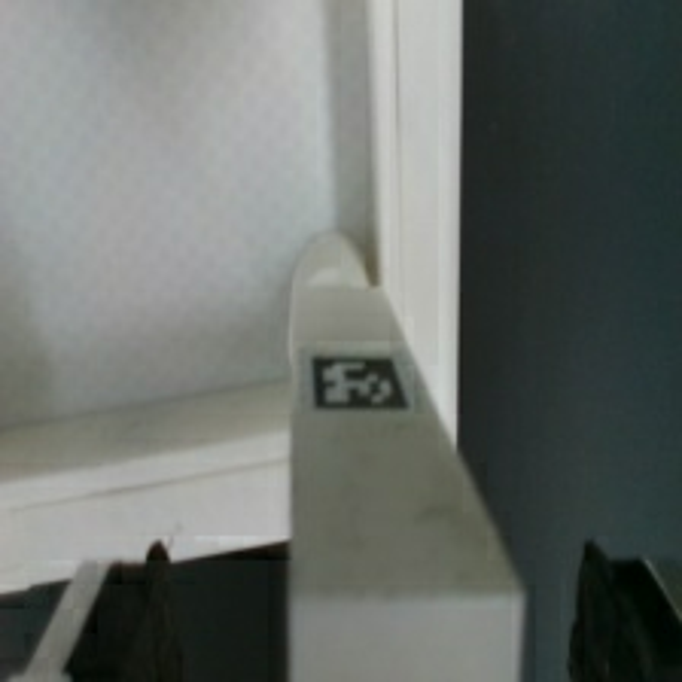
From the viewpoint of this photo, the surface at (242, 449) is 7.4in away.
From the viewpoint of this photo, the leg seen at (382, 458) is 3.5in away.
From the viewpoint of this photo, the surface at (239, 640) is 9.5in away.
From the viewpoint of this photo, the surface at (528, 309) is 8.4in away.
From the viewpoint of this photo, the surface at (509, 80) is 7.4in away.
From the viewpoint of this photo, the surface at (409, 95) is 6.3in away.
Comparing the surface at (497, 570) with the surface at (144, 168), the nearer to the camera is the surface at (497, 570).
